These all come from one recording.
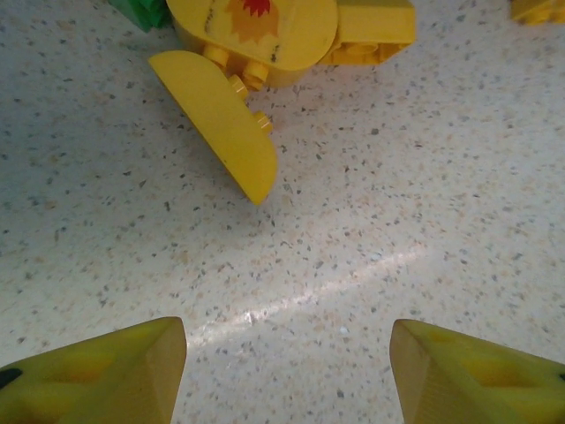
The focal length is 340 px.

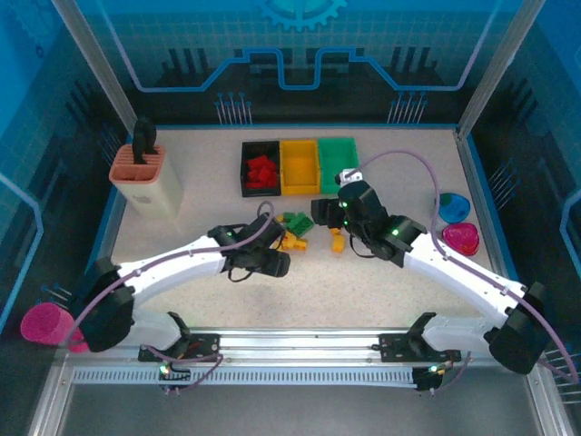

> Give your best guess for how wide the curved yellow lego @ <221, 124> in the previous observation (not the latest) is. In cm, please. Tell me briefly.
About 1.9 cm across.
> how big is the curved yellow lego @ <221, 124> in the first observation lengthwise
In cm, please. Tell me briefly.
About 5.8 cm, I think.
